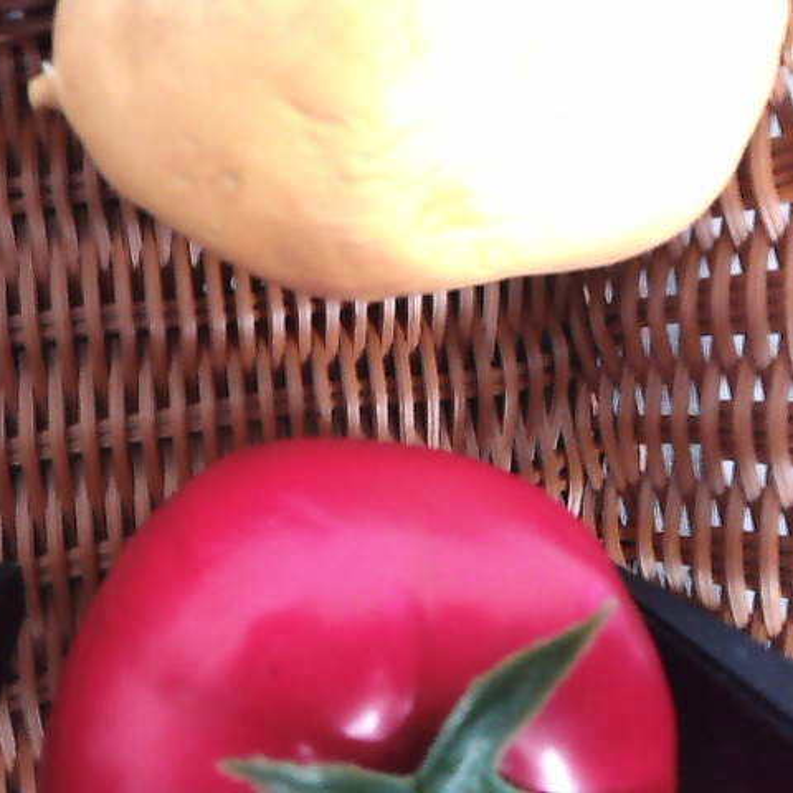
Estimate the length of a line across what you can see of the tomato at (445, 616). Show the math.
Actual size: about 6.3 cm
Opposite edges: (86, 616), (640, 616)
Size in the image = 640 - 86 = 554 px
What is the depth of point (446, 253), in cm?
9.1
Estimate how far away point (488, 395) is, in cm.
14.6
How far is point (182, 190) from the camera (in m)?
0.091
